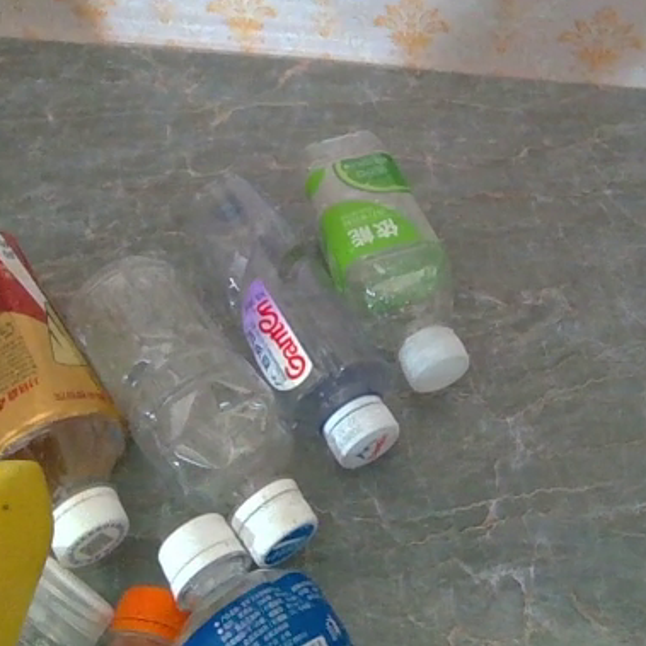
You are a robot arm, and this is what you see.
Is the blue-label bottle @ (256, 624) to your left, gripper-wise? (yes/no)
Answer:
Yes
what is distance of the blue-label bottle @ (256, 624) to the camera
Answer:
It's 8.9 inches away.
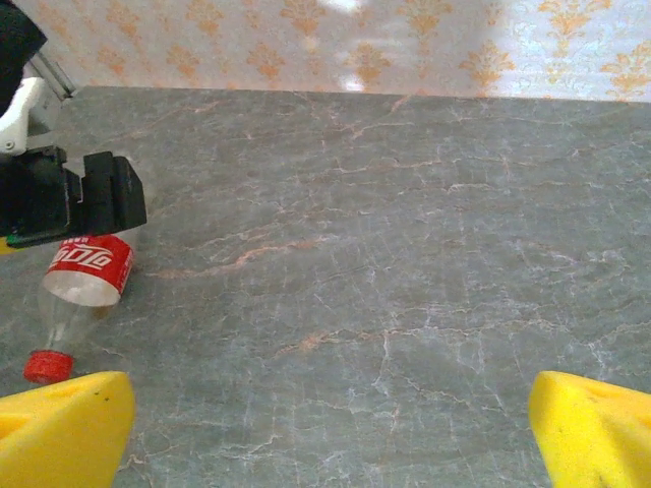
Is the red label to your left, gripper-wise? (yes/no)
Answer:
Yes
what is distance of the red label to the camera
Answer:
It's 13.5 inches away.
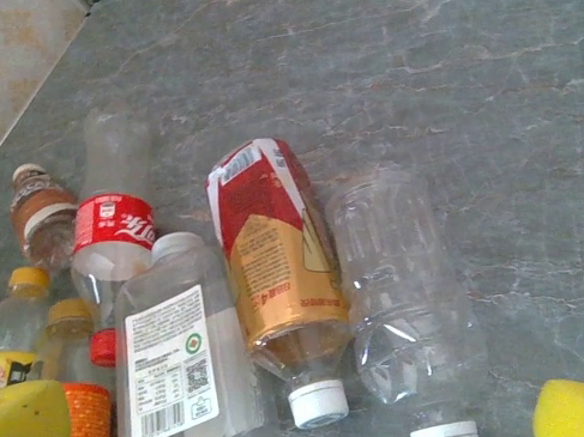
Is the red-and-gold labelled bottle @ (277, 266) to your left, gripper-wise? (yes/no)
Answer:
Yes
what is distance of the flat white-labelled bottle @ (181, 362) to the camera
Answer:
It's 11.1 inches away.
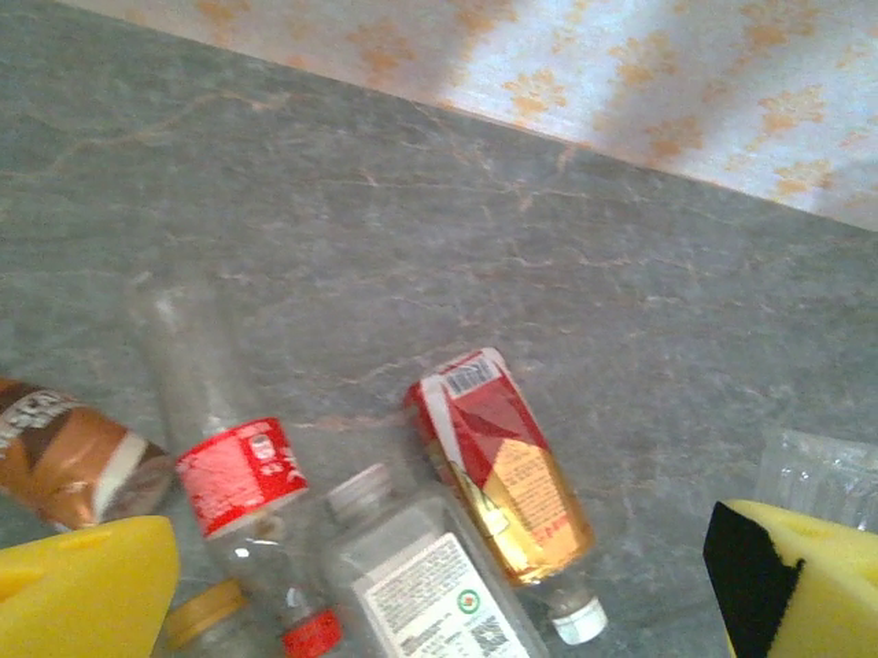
Is the white-label bottle @ (419, 590) to your left, gripper-wise? (yes/no)
Answer:
Yes
what is distance of the white-label bottle @ (419, 590) to the camera
Answer:
It's 11.6 inches away.
